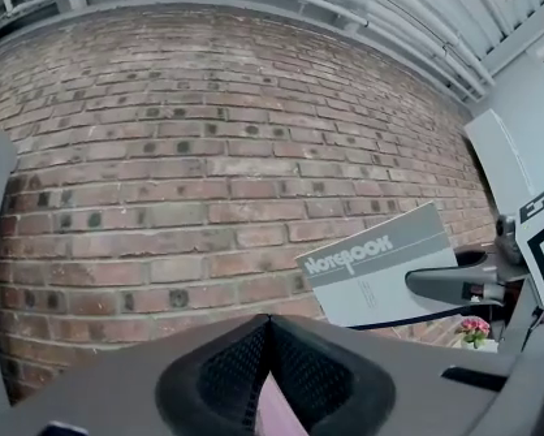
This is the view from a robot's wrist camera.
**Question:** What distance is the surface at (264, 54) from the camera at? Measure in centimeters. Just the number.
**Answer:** 65.7

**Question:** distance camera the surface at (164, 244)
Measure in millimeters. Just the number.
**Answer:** 378

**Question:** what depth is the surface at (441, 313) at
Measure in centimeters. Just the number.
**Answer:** 17.8

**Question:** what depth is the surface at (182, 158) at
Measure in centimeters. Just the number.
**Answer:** 44.3

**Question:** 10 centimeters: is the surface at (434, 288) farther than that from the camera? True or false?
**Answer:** True

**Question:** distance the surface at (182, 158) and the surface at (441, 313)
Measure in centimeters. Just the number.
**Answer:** 56.1

